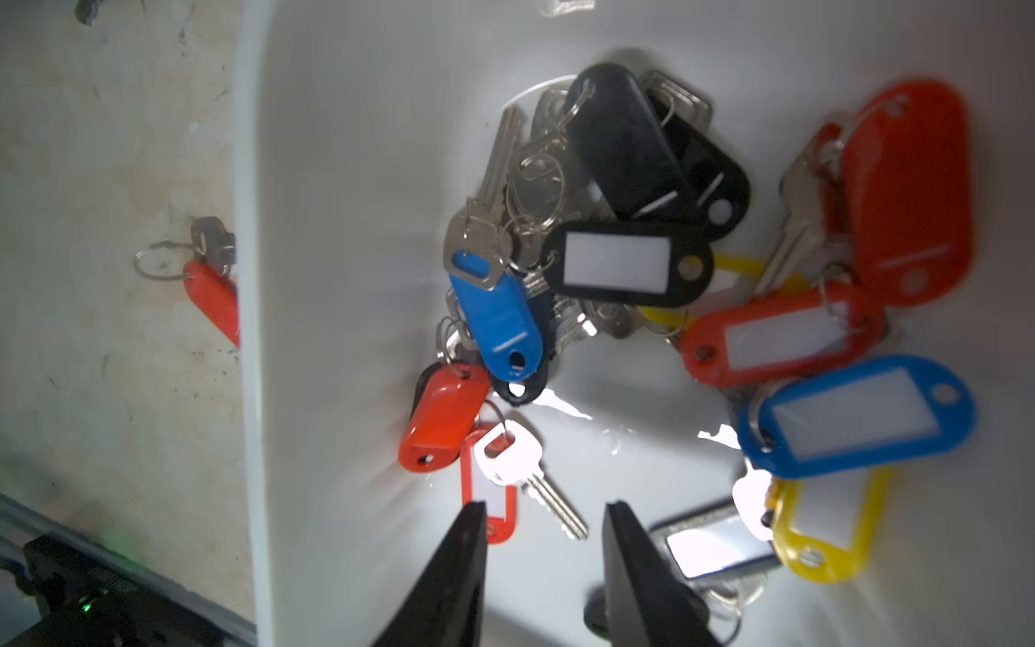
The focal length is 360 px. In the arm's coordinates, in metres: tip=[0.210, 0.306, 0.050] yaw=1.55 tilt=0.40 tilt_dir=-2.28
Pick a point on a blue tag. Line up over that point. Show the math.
Blue tag: at (504, 331)
Spot straight below the gripper: (564, 444)
Offset right in the image ≈ -0.019 m
Offset up in the image ≈ 0.041 m
Image right, in the arm's axes = (cos(yaw), sin(yaw)) = (cos(1.55), sin(1.55)) = (0.021, 1.000)
Image up, in the arm's axes = (-sin(yaw), cos(yaw)) = (-1.000, 0.021)
Move = offset right × image right + offset up × image up = -0.019 × (0.021, 1.000) + 0.041 × (-1.000, 0.021) = (-0.041, -0.018) m
New position = tip + move = (0.210, 0.306) + (-0.041, -0.018) = (0.169, 0.288) m
Length of the move = √((-0.041)² + (-0.018)²) = 0.045 m
Lined up before moving (within 0.02 m)? 0.045 ≥ 0.02, so no
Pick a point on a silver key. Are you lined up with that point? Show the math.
Silver key: at (512, 468)
Spot straight below the gripper: (564, 444)
Offset right in the image ≈ -0.020 m
Offset up in the image ≈ -0.012 m
Image right, in the arm's axes = (cos(yaw), sin(yaw)) = (cos(1.55), sin(1.55)) = (0.021, 1.000)
Image up, in the arm's axes = (-sin(yaw), cos(yaw)) = (-1.000, 0.021)
Move = offset right × image right + offset up × image up = -0.020 × (0.021, 1.000) + (-0.012) × (-1.000, 0.021) = (0.012, -0.020) m
New position = tip + move = (0.210, 0.306) + (0.012, -0.020) = (0.222, 0.286) m
Length of the move = √(0.012² + (-0.020)²) = 0.023 m
Lined up (within 0.02 m)? 0.023 ≥ 0.02, so no
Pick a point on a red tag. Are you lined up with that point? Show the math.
Red tag: at (480, 488)
Spot straight below the gripper: (564, 444)
Offset right in the image ≈ -0.034 m
Offset up in the image ≈ -0.024 m
Image right, in the arm's axes = (cos(yaw), sin(yaw)) = (cos(1.55), sin(1.55)) = (0.021, 1.000)
Image up, in the arm's axes = (-sin(yaw), cos(yaw)) = (-1.000, 0.021)
Move = offset right × image right + offset up × image up = -0.034 × (0.021, 1.000) + (-0.024) × (-1.000, 0.021) = (0.023, -0.035) m
New position = tip + move = (0.210, 0.306) + (0.023, -0.035) = (0.233, 0.271) m
Length of the move = √(0.023² + (-0.035)²) = 0.042 m
Lined up (within 0.02 m)? 0.042 ≥ 0.02, so no
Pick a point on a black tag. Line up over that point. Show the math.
Black tag: at (637, 263)
Spot straight below the gripper: (564, 444)
Offset right in the image ≈ 0.022 m
Offset up in the image ≈ 0.061 m
Image right, in the arm's axes = (cos(yaw), sin(yaw)) = (cos(1.55), sin(1.55)) = (0.021, 1.000)
Image up, in the arm's axes = (-sin(yaw), cos(yaw)) = (-1.000, 0.021)
Move = offset right × image right + offset up × image up = 0.022 × (0.021, 1.000) + 0.061 × (-1.000, 0.021) = (-0.061, 0.023) m
New position = tip + move = (0.210, 0.306) + (-0.061, 0.023) = (0.149, 0.329) m
Length of the move = √((-0.061)² + 0.023²) = 0.065 m
Lined up before moving (within 0.02 m)? 0.065 ≥ 0.02, so no
